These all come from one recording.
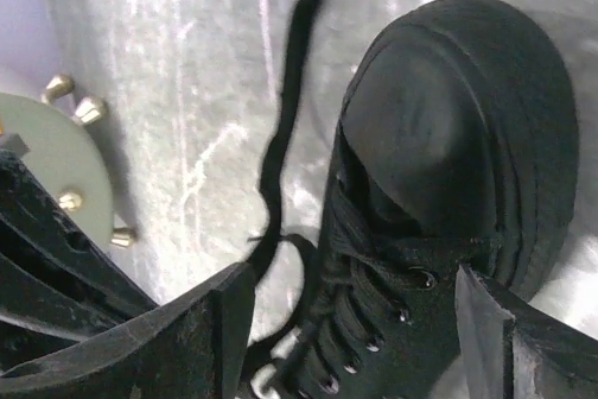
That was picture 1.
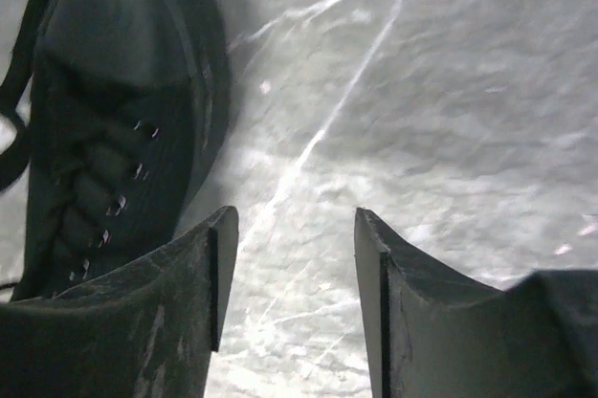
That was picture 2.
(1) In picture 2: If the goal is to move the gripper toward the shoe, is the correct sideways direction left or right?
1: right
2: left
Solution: 2
